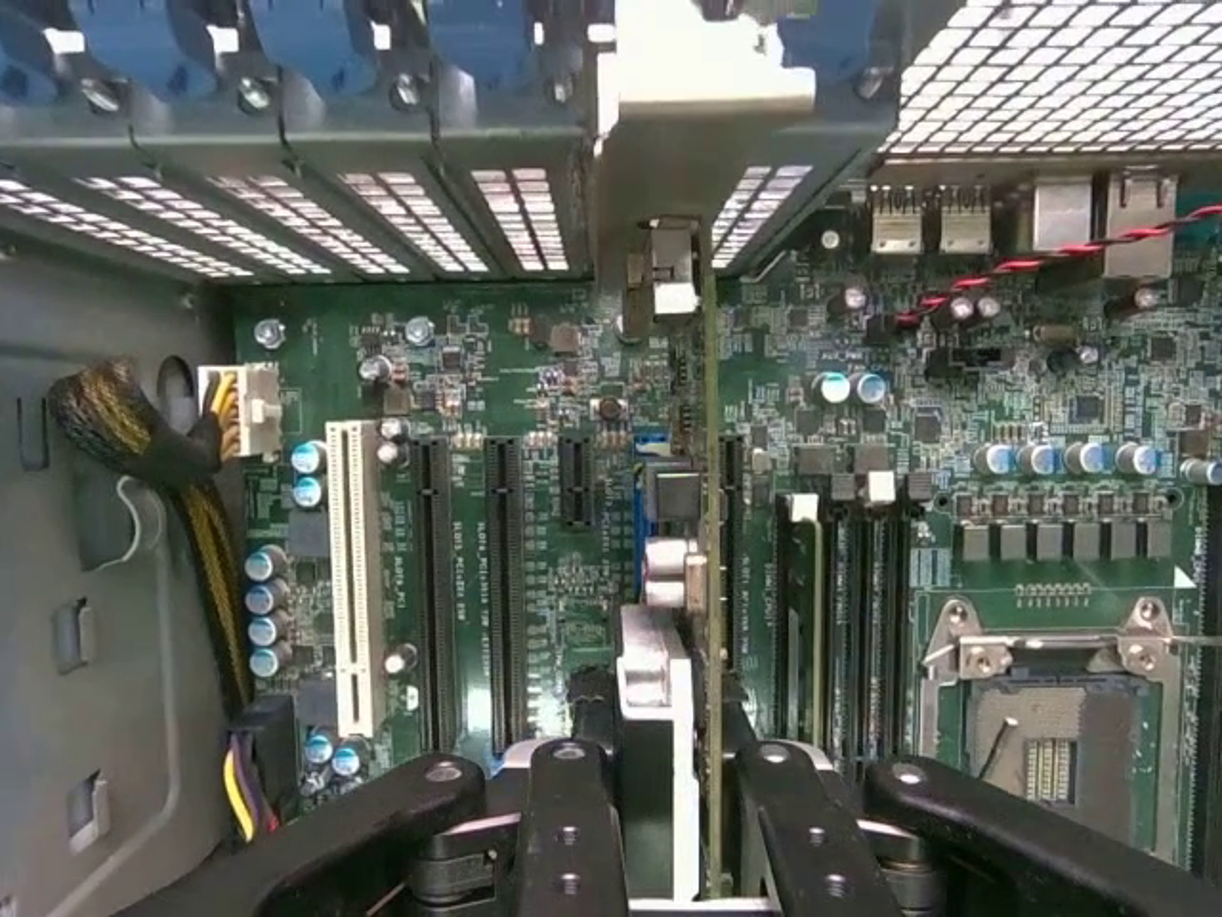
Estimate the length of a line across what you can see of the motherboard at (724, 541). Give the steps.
Real size ≈ 27.5 cm
Endpoints: (248, 532), (1206, 552)
Apparent size = √((1206 - 248)² + (552 - 532)²) = 958 px
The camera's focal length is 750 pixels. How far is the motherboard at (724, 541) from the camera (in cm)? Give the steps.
Distance from the camera = focal length · real size / apparent size = 750 · 27.5 / 958 = 21.5 cm
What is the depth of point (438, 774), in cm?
10.1
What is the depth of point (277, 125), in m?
0.100
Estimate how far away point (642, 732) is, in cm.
11.5
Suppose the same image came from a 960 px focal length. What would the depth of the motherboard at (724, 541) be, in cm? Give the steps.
Distance from the camera = focal length · real size / apparent size = 960 · 27.5 / 958 = 27.6 cm
